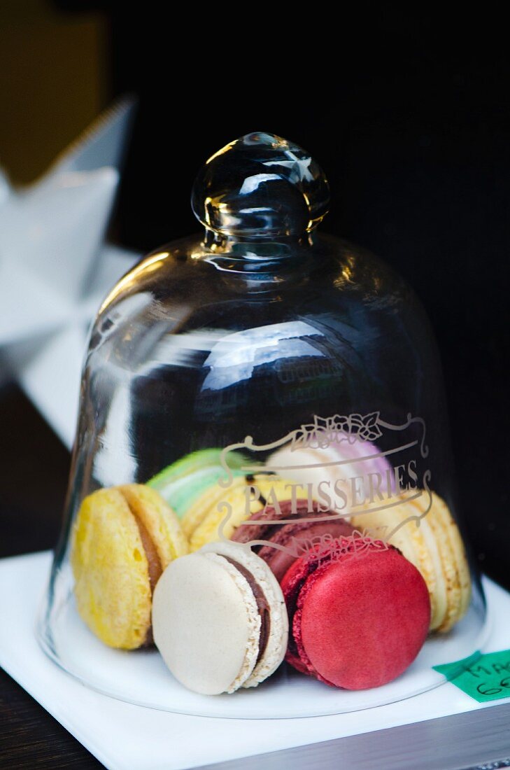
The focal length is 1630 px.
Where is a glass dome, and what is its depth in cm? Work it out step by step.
Pixel: (259, 470)
Opposite edges: (259, 715), (264, 133)
Span in the image = √((264 − 259)² + (715 − 133)²) = 582 px
True span ≈ 18.1 cm
Distance from the camera = focal length × true span ÷ span in the image = 1630 × 18.1 ÷ 582 = 50.7 cm
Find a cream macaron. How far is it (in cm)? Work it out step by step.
Pixel: (220, 620)
Opposite edges: (213, 543), (229, 692)
Span in the image = √((229 − 213)² + (692 − 543)²) = 150 px
True span ≈ 4.5 cm
Distance from the camera = focal length × true span ÷ span in the image = 1630 × 4.5 ÷ 150 = 48.9 cm
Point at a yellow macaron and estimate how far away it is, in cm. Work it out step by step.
Pixel: (122, 560)
Opposite edges: (110, 646), (132, 484)
Span in the image = √((132 − 110)² + (646 − 484)²) = 163 px
True span ≈ 5.2 cm
Distance from the camera = focal length × true span ÷ span in the image = 1630 × 5.2 ÷ 163 = 52.0 cm
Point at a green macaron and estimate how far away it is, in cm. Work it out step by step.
Pixel: (194, 477)
Opposite edges: (159, 493), (245, 455)
Span in the image = √((245 − 159)² + (493 − 455)²) = 94 px
True span ≈ 2.9 cm
Distance from the camera = focal length × true span ÷ span in the image = 1630 × 2.9 ÷ 94 = 50.3 cm
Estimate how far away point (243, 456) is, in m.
0.501
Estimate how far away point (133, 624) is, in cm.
51.1
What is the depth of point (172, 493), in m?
0.519
